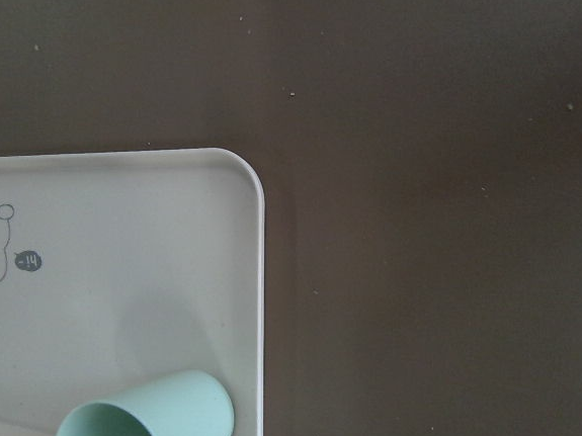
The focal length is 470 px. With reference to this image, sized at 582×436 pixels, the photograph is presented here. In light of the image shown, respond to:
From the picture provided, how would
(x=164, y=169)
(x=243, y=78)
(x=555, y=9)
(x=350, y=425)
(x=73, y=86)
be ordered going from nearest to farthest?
(x=555, y=9) → (x=350, y=425) → (x=243, y=78) → (x=164, y=169) → (x=73, y=86)

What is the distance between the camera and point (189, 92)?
1.026ft

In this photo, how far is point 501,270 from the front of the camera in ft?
0.807

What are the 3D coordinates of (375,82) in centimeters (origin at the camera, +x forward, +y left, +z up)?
(26.8, -4.8, 7.8)

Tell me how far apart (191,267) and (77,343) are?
0.116 meters

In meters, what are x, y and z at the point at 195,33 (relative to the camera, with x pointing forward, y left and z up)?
(0.310, 0.062, 0.121)

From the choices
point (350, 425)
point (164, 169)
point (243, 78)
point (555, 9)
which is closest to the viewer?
point (555, 9)

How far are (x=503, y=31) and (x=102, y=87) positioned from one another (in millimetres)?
264

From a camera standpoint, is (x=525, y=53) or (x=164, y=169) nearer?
(x=525, y=53)

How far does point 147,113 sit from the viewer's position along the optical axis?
0.325 meters

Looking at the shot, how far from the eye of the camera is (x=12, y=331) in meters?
0.375

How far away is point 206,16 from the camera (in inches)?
12.09

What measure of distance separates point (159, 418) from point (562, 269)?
0.726 feet

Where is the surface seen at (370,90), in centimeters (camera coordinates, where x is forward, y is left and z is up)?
(26.9, -4.6, 7.4)

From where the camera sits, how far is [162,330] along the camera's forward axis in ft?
1.063

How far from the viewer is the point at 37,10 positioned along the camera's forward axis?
0.359 m

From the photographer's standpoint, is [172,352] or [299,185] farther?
[172,352]

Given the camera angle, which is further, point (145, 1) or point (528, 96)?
point (145, 1)

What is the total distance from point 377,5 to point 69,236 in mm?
266

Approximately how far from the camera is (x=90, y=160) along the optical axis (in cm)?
33.9

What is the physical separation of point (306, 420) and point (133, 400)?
0.343ft

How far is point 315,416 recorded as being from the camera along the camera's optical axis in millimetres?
286

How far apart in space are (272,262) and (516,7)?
0.196m
